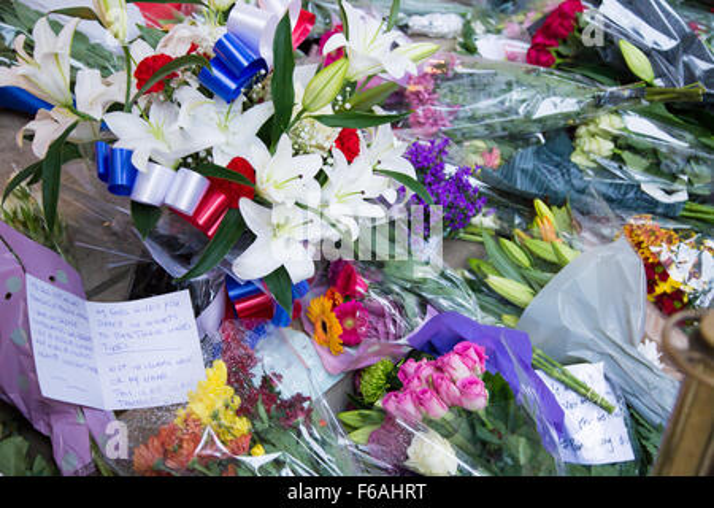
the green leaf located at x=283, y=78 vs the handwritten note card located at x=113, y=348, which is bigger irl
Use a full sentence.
If the green leaf located at x=283, y=78 and the handwritten note card located at x=113, y=348 were placed side by side, the bigger would be the handwritten note card.

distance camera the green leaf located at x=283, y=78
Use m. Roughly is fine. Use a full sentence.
The green leaf located at x=283, y=78 sits 0.98 m from the camera.

